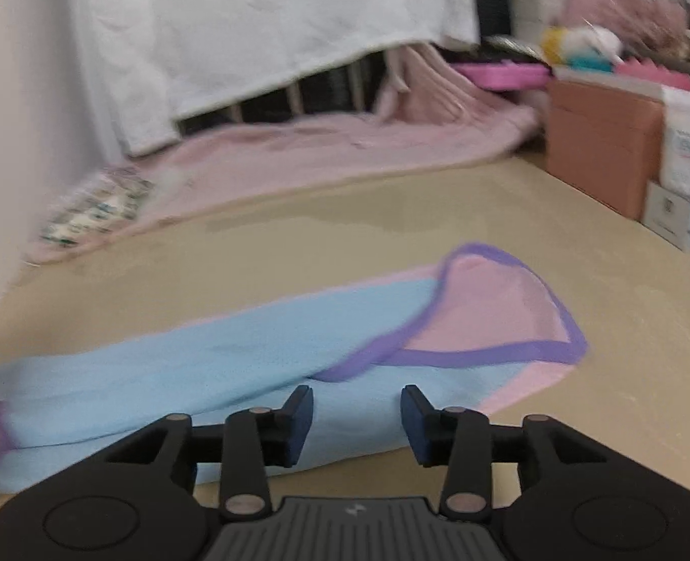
Can you tell me which is farther away, the spot at pixel (648, 506) or the spot at pixel (313, 367)? Answer in a sentence.

As for the spot at pixel (648, 506) and the spot at pixel (313, 367), the farther away is the spot at pixel (313, 367).

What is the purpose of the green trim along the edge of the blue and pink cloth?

The trim is purple, not green.

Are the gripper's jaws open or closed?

The gripper's jaws are open, with a gap between them.

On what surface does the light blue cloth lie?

On the tan surface.

depth from camera for the tan table @ (358, 212)
Answer in a sentence.

The tan table @ (358, 212) lies at roughly 37.9 cm from the camera.

distance camera the pink blanket @ (334, 147)
Answer in a sentence.

In this image, the depth of the pink blanket @ (334, 147) is roughly 60.8 cm.

